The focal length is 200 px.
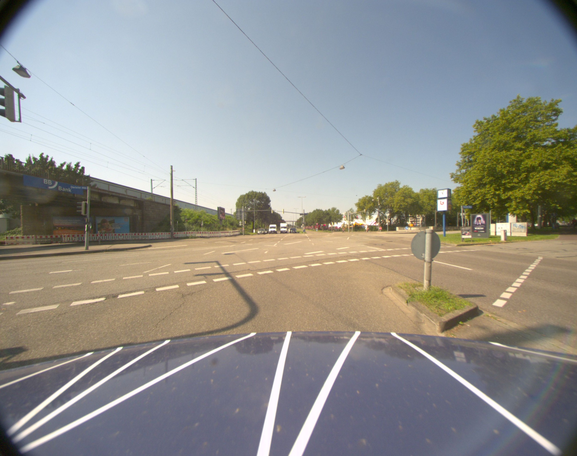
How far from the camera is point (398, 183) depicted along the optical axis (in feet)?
226

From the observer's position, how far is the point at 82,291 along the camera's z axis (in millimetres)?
5499

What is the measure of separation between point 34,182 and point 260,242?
20.4 meters

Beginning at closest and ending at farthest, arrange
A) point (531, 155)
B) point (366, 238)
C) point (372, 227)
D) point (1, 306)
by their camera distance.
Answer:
point (1, 306) < point (366, 238) < point (531, 155) < point (372, 227)

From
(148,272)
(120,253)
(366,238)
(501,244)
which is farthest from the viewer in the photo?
(366,238)

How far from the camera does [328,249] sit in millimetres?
14002

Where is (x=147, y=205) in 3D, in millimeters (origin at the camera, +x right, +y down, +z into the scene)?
(-22854, -4036, 32535)

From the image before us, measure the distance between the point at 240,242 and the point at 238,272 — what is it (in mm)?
13364

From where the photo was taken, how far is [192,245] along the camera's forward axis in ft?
59.9

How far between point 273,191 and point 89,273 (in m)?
28.6

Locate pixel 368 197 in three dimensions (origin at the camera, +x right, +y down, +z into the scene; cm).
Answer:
(2678, -1112, 6911)

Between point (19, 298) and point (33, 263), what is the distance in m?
8.47

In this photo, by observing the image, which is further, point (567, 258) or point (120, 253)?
point (120, 253)

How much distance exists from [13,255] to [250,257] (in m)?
14.5

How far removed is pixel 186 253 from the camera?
42.3 ft

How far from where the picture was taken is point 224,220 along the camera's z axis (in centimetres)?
5374

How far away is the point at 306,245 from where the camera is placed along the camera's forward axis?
16600 mm

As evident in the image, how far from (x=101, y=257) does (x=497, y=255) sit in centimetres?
2247

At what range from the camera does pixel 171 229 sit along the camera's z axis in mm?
35148

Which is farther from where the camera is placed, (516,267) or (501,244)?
(501,244)

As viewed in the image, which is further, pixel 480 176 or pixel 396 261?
pixel 480 176

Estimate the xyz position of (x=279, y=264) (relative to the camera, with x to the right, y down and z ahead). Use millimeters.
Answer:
(-422, 1473, 8699)

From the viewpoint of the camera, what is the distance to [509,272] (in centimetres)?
709
